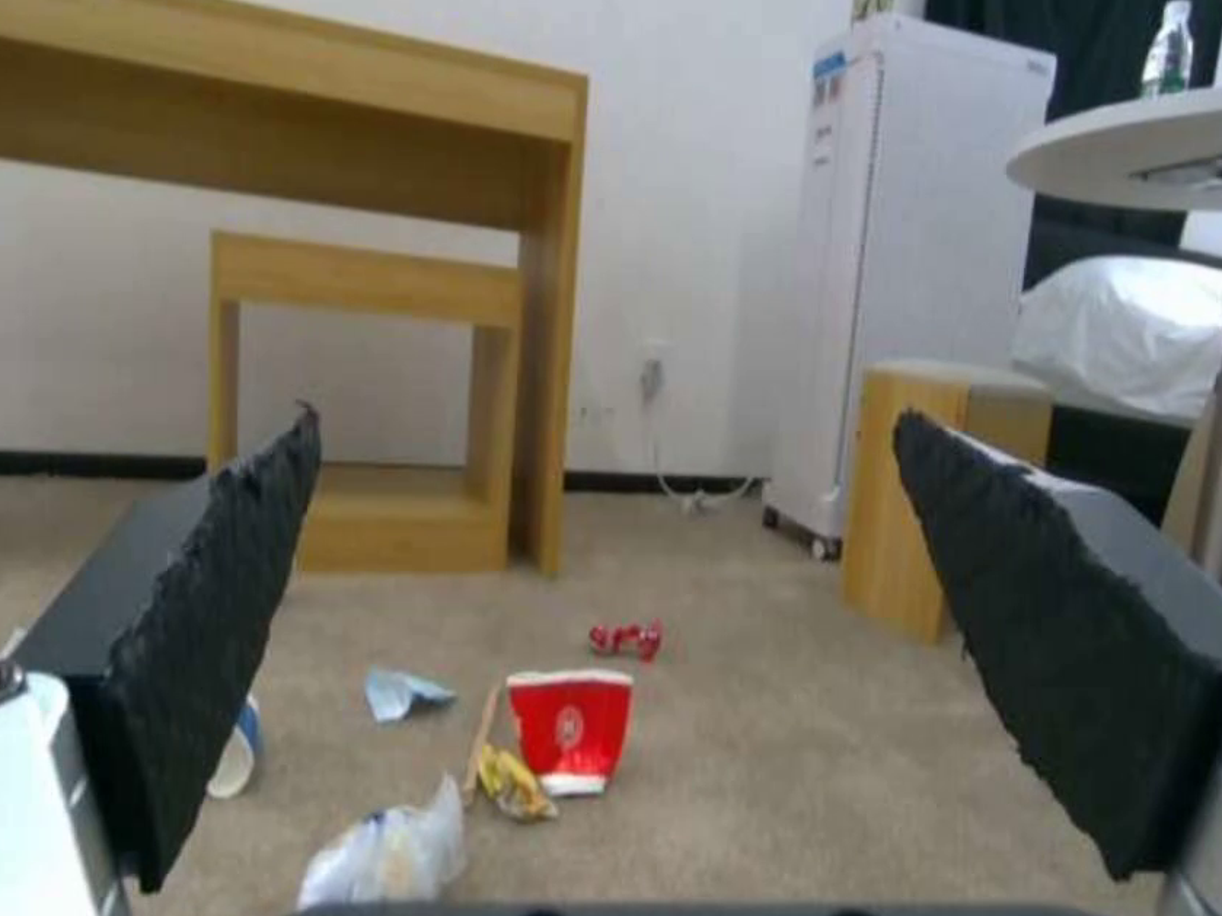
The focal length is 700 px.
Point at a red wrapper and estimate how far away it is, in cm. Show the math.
Position in the image: (574, 714)
Edge pixels: (519, 732), (627, 732)
Span in pixels = 627 - 519 = 108 px
Physical span ≈ 13.8 cm
Distance = focal length * physical span / span in pixels = 700 * 13.8 / 108 = 89.4 cm
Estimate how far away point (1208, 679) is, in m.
0.073
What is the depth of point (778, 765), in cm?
96.2
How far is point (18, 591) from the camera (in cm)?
116.5
